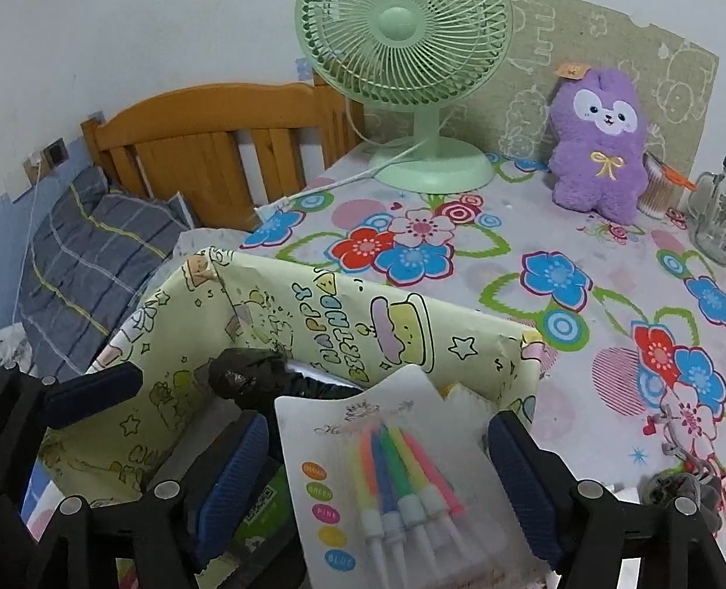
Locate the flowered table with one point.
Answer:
(586, 285)

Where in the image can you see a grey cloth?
[679,493]

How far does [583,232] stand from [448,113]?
29.3cm

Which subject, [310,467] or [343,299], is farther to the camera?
[343,299]

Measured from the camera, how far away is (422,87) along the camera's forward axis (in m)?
0.316

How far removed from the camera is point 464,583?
0.071m

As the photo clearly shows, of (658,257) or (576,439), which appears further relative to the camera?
(658,257)

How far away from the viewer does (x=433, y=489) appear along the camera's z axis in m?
0.095

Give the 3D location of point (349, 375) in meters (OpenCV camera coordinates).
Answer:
(-0.008, 0.049, 0.212)

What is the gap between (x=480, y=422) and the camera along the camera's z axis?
12.5cm

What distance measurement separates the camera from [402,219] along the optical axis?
38.6 cm

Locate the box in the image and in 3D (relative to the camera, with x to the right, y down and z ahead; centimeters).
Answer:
[274, 332], at (-5.5, 2.3, 21.9)

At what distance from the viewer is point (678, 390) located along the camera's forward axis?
0.202 metres

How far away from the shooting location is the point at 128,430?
159mm

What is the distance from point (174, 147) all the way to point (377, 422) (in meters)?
0.879

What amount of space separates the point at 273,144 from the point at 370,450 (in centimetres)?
66.2

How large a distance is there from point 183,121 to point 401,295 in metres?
0.781

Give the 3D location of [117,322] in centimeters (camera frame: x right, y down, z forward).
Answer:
(-52.0, 4.7, 63.4)

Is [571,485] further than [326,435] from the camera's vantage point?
No

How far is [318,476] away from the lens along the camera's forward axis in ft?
0.359
